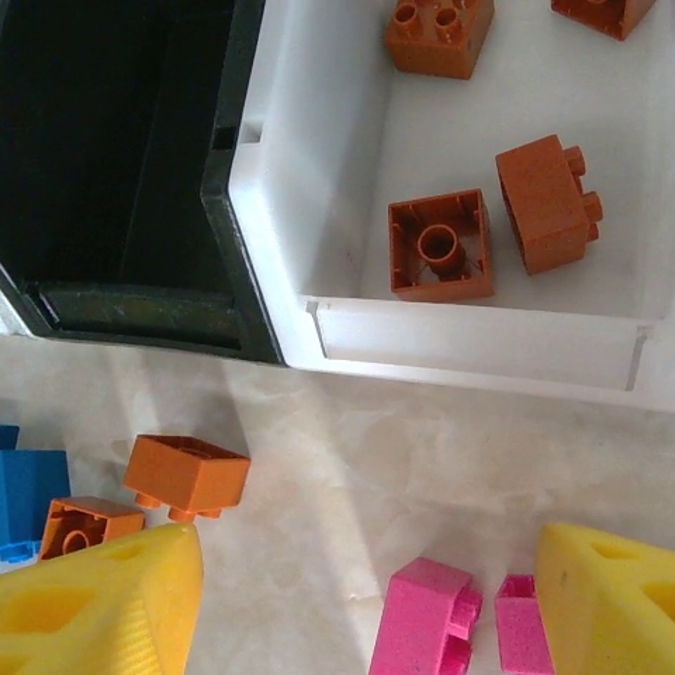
Question: After rotating this photo by 180 degrees, is the orange brick @ 189,474 to the right or left of the pink lego @ 432,603?
Answer: right

Question: Sweeping the pink lego @ 432,603 away from the blue brick @ 2,492 means moving it which way in the image, left or right?
Answer: right

Question: From this camera angle, which side of the blue brick @ 2,492 should you avoid searching to find the orange brick @ 189,474: right or left?
Answer: left

